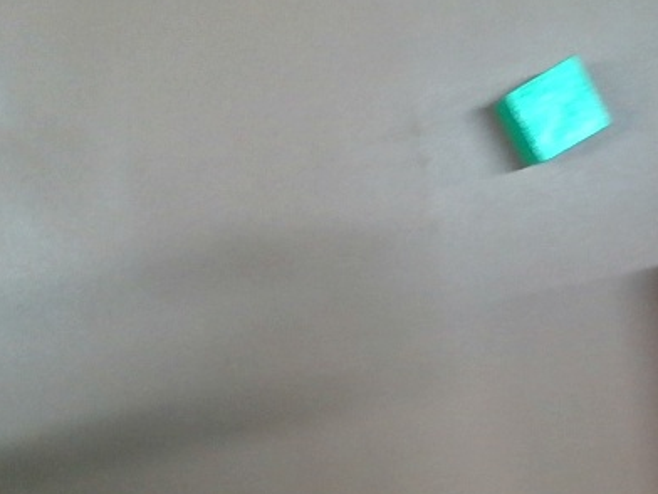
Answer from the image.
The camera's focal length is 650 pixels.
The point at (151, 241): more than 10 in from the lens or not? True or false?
true
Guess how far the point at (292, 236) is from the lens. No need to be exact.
18 in
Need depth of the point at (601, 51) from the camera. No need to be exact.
17 in
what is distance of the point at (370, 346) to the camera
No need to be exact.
18 in
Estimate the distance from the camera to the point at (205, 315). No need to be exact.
19 in
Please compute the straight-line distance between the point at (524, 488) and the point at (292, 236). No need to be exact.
10 in
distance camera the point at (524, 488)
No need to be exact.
18 in
